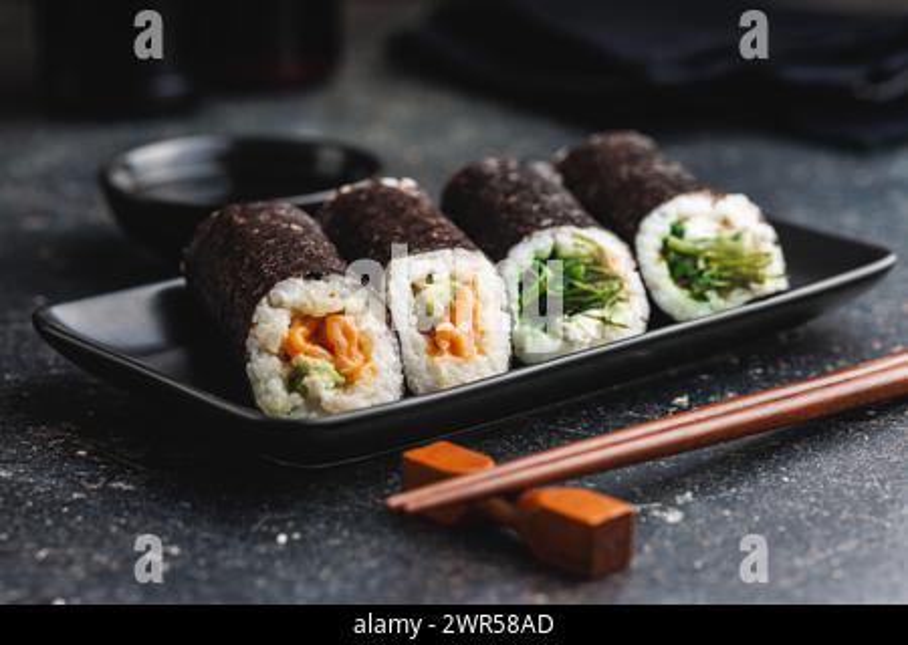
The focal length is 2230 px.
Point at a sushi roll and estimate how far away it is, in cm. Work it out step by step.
Pixel: (676, 226)
Edges: (576, 148), (767, 295)
Size in the image = √((767 − 576)² + (295 − 148)²) = 241 px
Physical size ≈ 6.5 cm
Depth = focal length × physical size ÷ size in the image = 2230 × 6.5 ÷ 241 = 60.1 cm
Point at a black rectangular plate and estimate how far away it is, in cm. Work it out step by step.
Pixel: (222, 398)
Edges: (65, 355), (894, 259)
Size in the image = √((894 − 65)² + (355 − 259)²) = 835 px
Physical size ≈ 21.1 cm
Depth = focal length × physical size ÷ size in the image = 2230 × 21.1 ÷ 835 = 56.4 cm
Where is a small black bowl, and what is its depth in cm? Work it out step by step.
Pixel: (220, 180)
Edges: (107, 198), (376, 158)
Size in the image = √((376 − 107)² + (198 − 158)²) = 272 px
Physical size ≈ 8.6 cm
Depth = focal length × physical size ÷ size in the image = 2230 × 8.6 ÷ 272 = 70.5 cm
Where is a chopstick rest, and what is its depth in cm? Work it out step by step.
Pixel: (535, 512)
Edges: (402, 460), (632, 553)
Size in the image = √((632 − 402)² + (553 − 460)²) = 248 px
Physical size ≈ 5.3 cm
Depth = focal length × physical size ÷ size in the image = 2230 × 5.3 ÷ 248 = 47.7 cm
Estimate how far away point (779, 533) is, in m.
0.499
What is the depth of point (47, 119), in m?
0.867
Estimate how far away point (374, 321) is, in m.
0.539
